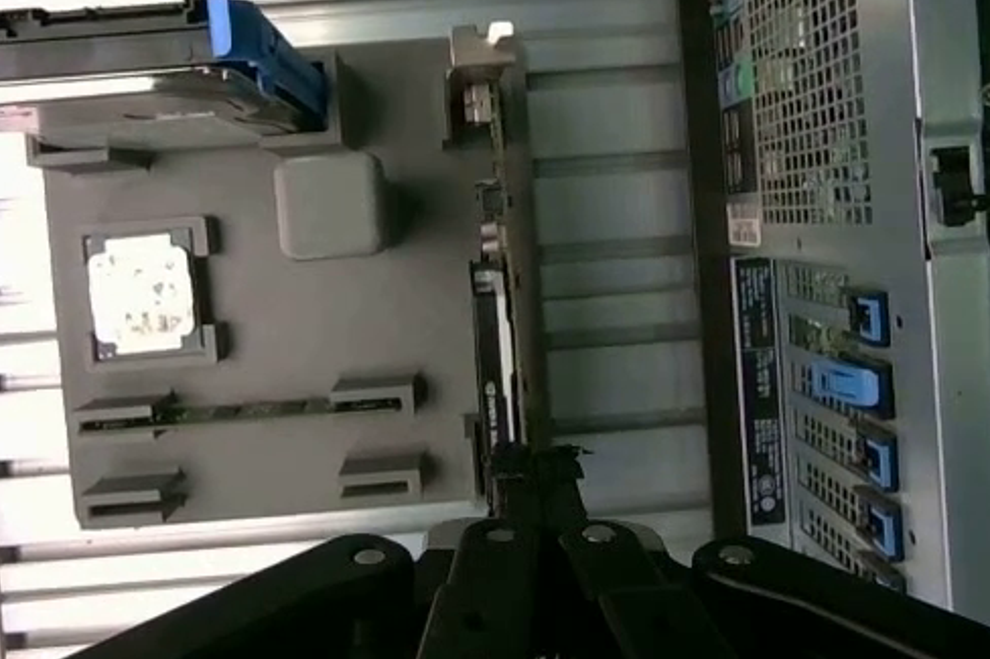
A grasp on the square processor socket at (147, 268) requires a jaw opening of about 4.9 centimeters.
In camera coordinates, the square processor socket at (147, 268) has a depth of 34.1 centimeters.
